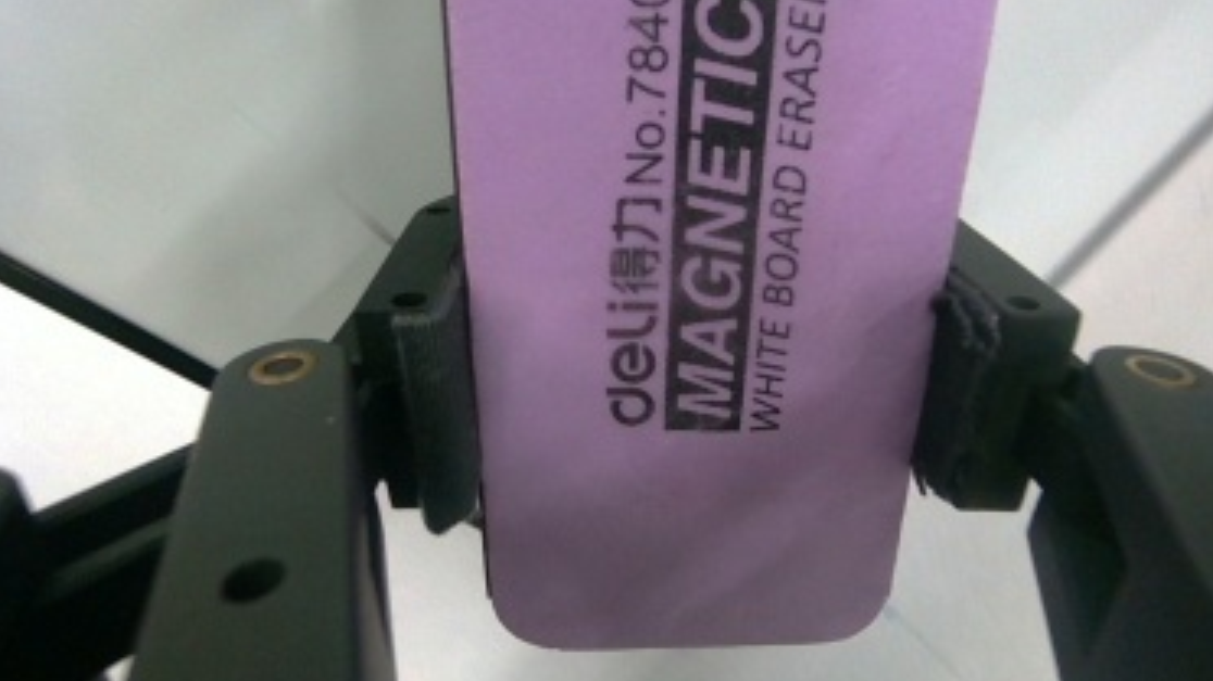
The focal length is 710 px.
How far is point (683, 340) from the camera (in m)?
0.09
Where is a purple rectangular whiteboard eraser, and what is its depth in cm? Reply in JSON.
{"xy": [715, 73], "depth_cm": 7.9}
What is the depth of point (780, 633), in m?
0.10
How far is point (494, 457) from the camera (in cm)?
9.5
